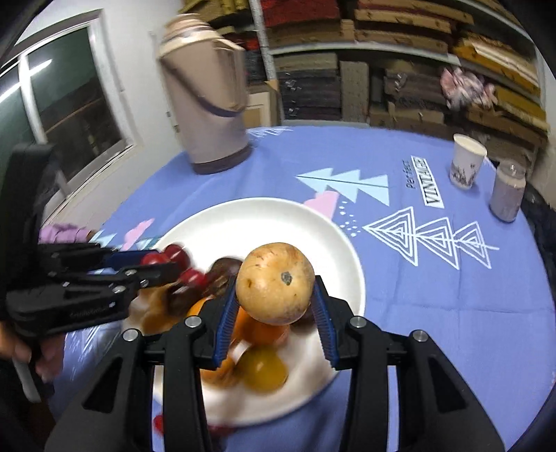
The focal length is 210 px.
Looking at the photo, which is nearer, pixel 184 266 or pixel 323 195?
pixel 184 266

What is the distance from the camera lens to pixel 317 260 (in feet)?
0.732

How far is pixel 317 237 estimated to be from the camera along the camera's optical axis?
0.763ft

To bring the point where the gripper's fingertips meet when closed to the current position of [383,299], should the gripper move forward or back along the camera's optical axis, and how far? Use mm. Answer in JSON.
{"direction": "forward", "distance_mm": 57}

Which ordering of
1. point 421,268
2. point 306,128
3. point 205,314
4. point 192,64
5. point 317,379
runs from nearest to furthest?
point 205,314 < point 317,379 < point 421,268 < point 192,64 < point 306,128

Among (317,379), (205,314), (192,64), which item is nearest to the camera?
(205,314)

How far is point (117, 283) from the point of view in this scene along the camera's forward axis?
0.343 feet

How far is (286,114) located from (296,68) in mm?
327

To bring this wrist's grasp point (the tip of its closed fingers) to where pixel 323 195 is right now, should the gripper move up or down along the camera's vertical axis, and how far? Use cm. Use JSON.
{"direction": "up", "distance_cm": 8.9}

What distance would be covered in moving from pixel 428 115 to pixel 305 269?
1308mm

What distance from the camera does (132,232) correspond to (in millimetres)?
352

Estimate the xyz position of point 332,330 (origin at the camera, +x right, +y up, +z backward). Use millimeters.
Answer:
(23, -40, -75)

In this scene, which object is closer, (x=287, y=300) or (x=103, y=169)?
(x=287, y=300)

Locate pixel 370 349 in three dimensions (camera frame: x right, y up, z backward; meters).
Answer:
(0.033, -0.042, -0.060)

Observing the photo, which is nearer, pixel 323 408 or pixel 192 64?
pixel 323 408

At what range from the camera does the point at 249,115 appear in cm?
124.1

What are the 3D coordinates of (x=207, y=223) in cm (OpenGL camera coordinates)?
(-9.2, 0.8, -28.2)

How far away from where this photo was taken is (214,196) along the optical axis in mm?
376

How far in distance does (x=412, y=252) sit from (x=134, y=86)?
1.588 metres

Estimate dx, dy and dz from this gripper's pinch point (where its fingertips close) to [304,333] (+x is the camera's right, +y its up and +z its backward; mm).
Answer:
(26, -57, -44)

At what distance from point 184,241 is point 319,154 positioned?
0.312m

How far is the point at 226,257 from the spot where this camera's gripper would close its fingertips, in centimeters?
6.2

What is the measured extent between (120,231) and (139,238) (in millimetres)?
78

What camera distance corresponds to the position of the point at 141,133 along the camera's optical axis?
1111 millimetres

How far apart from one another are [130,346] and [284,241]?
0.210m

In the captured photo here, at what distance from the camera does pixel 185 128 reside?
39.5 centimetres

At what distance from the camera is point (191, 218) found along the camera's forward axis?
278mm
